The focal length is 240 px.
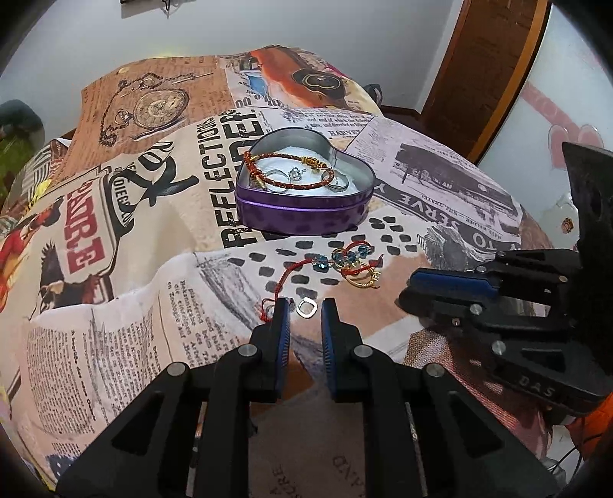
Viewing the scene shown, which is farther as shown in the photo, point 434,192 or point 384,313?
point 434,192

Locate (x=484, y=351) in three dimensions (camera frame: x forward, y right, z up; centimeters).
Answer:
(7.1, 7.5, -4.4)

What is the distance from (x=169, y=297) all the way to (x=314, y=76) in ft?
2.227

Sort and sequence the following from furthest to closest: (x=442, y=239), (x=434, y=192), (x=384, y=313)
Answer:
(x=434, y=192), (x=442, y=239), (x=384, y=313)

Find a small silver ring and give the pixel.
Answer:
[307, 307]

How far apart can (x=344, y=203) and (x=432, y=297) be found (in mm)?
80

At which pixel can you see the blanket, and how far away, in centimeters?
[153,307], 11.1 centimeters

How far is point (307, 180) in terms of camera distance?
0.543 ft

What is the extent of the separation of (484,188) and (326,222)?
0.744 ft

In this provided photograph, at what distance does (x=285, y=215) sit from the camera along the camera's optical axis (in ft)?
0.486

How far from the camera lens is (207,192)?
0.554 feet

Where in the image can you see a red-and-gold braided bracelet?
[291, 169]

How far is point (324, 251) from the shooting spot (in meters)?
0.158

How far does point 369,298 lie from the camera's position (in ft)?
0.440

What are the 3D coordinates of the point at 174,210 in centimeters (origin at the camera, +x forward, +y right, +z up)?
(15.2, -9.8, 2.7)

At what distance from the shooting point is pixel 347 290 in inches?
5.36

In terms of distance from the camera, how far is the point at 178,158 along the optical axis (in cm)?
18.6

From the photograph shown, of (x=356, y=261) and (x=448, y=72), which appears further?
(x=448, y=72)

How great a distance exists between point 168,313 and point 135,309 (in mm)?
40

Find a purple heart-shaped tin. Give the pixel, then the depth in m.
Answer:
[303,215], 0.149 m

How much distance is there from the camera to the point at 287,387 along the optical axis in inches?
3.74
